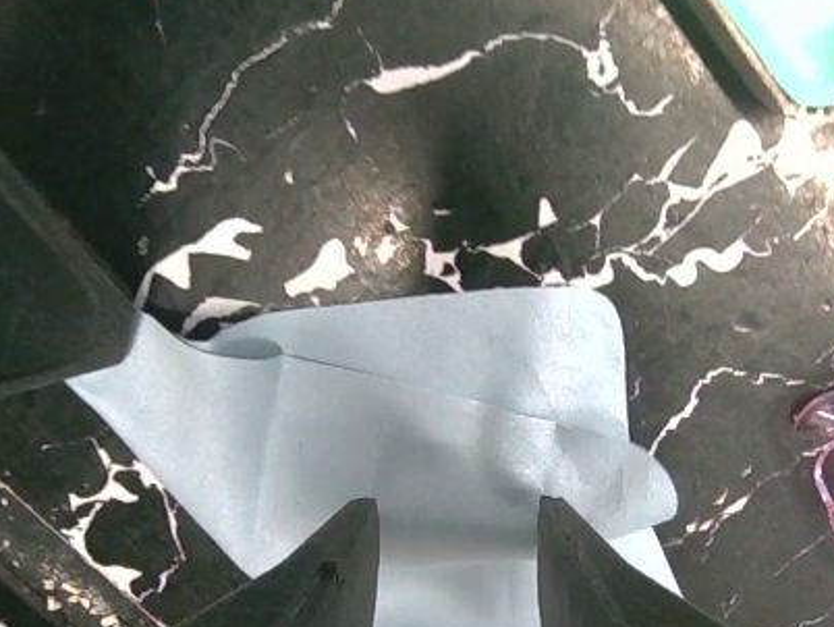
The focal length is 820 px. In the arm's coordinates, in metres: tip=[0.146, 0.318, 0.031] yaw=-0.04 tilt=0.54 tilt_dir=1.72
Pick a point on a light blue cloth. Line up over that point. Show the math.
Light blue cloth: pixel (455, 410)
Where the gripper would land: (462, 496)
Error right in the picture ≈ -0.002 m
Error up in the picture ≈ 0.018 m
Picture right, in the arm's axes = (cos(yaw), sin(yaw)) = (cos(-0.04), sin(-0.04)) = (0.999, -0.040)
Picture up, in the arm's axes = (-sin(yaw), cos(yaw)) = (0.040, 0.999)
Move = error right × picture right + error up × picture up = -0.002 × (0.999, -0.040) + 0.018 × (0.040, 0.999) = (-0.001, 0.018) m
Target = tip + move = (0.146, 0.318) + (-0.001, 0.018) = (0.145, 0.336) m
Distance to move = √((-0.001)² + 0.018²) = 0.018 m
Lined up before moving (within 0.02 m)? 0.018 < 0.02, so yes
